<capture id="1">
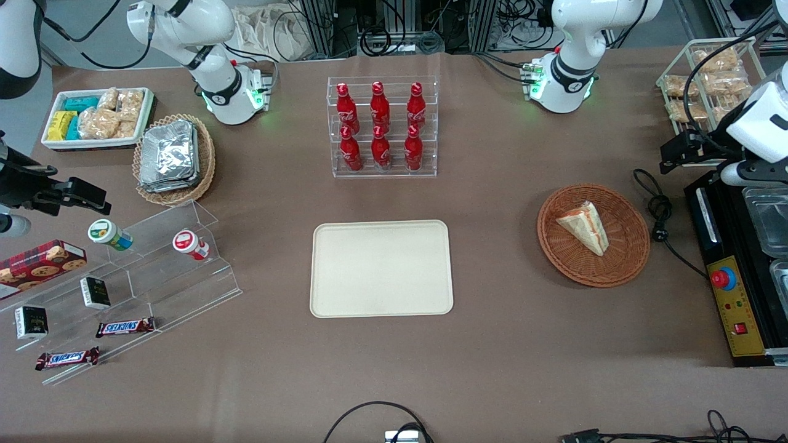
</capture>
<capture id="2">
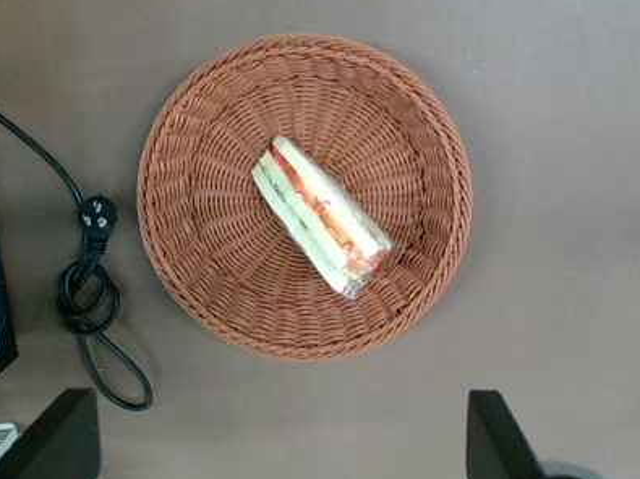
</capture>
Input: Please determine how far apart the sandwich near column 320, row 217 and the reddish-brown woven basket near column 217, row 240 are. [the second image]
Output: 13.7 cm
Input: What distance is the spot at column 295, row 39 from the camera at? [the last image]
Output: 50.7 cm
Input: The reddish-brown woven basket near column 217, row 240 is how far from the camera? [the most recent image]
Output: 60.3 cm
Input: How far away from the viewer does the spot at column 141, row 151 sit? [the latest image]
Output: 59.5 cm
